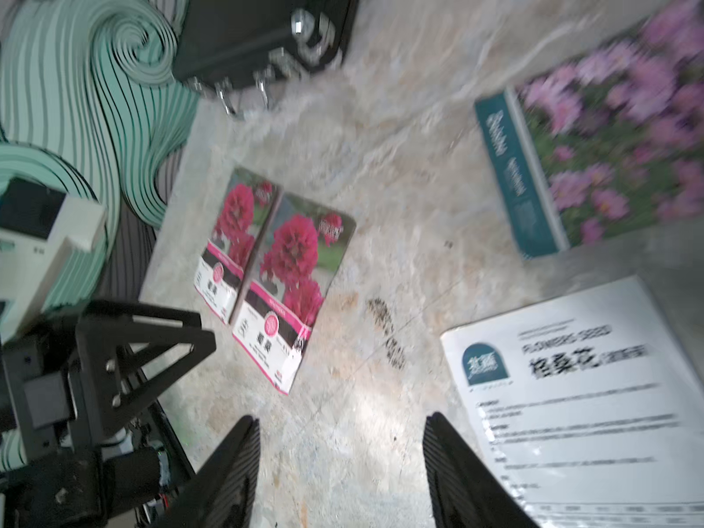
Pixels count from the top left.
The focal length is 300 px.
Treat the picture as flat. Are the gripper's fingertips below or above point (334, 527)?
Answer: The gripper's fingertips appear above point (334, 527) in the picture.
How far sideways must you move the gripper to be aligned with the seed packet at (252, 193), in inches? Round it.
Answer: My estimate is 4 in to the left.
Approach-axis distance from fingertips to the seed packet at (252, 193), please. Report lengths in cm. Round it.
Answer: The seed packet at (252, 193): 30 cm.
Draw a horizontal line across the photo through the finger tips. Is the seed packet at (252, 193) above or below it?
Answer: The seed packet at (252, 193) appears above the finger tips in the photo.
